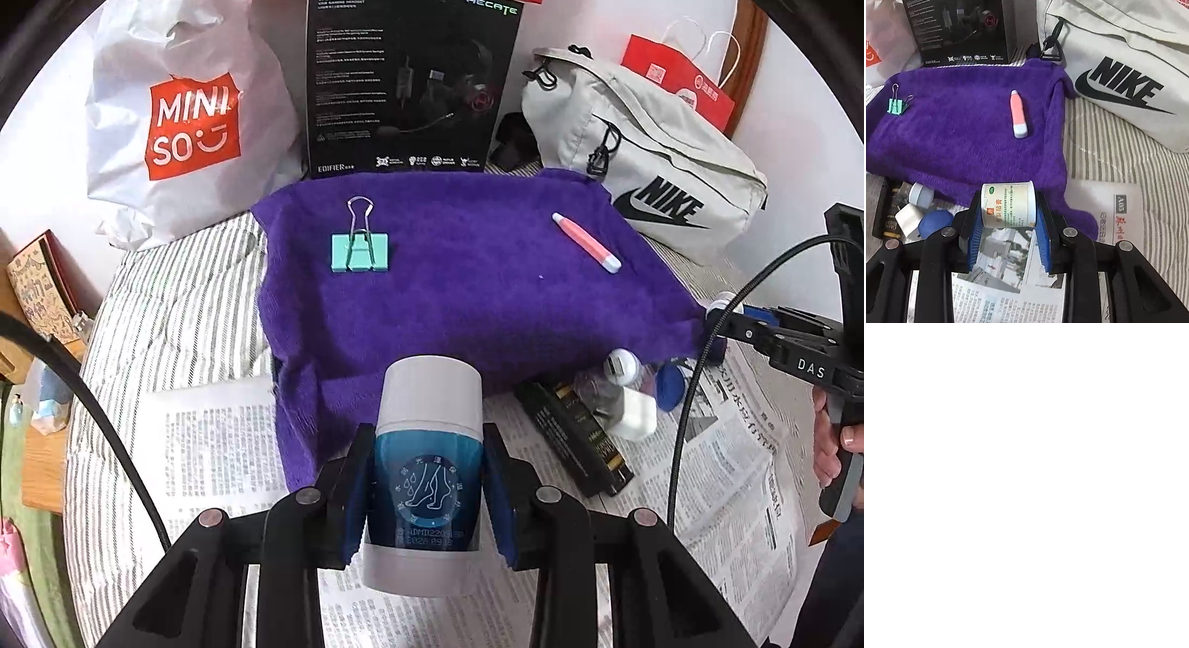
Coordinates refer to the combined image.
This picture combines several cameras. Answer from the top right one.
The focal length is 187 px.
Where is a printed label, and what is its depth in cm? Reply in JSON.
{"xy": [1010, 205], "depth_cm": 9.9}
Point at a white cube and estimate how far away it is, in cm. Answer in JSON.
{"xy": [908, 220], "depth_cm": 15.4}
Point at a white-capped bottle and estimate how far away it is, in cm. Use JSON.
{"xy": [920, 194], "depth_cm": 16.3}
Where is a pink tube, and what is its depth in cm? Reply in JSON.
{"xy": [1019, 114], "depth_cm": 23.7}
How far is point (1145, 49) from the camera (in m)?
0.15
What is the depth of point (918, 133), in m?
0.25
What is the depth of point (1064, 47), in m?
0.21
